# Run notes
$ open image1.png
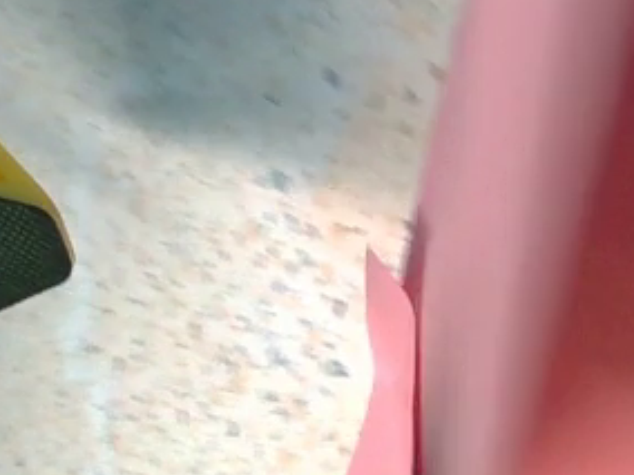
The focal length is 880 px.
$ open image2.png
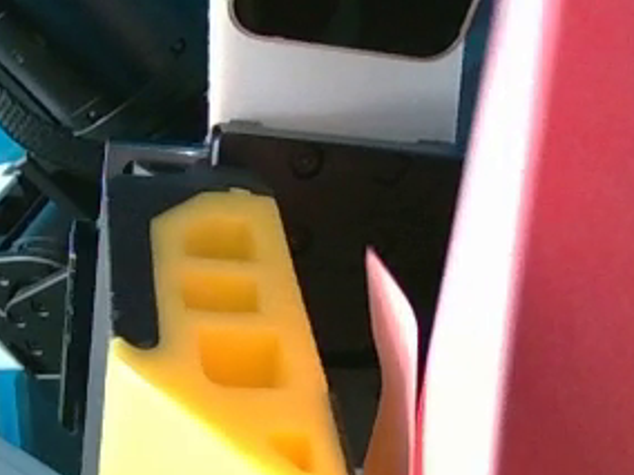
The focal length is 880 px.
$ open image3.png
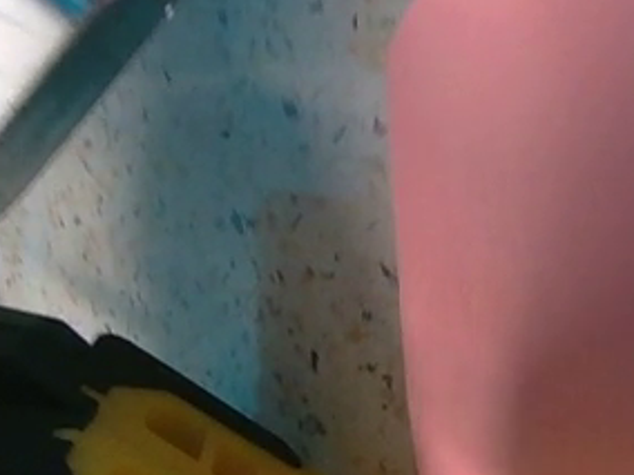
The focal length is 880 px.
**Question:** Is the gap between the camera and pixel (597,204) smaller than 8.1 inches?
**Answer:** yes

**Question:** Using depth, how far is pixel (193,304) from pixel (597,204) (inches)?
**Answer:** about 3.9 inches

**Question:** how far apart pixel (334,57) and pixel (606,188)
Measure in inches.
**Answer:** about 2.1 inches

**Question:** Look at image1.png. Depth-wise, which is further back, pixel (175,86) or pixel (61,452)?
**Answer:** pixel (61,452)

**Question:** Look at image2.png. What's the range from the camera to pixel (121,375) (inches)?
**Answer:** about 4.2 inches

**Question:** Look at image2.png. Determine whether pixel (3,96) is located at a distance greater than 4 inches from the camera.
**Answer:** yes

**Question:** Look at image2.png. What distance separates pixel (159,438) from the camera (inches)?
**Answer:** about 4.2 inches

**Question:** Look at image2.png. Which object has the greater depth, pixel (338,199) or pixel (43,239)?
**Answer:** pixel (43,239)

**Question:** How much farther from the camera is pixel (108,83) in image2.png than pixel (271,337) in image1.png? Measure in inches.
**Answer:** 1.5 inches

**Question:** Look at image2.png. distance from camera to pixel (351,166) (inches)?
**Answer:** about 6.4 inches

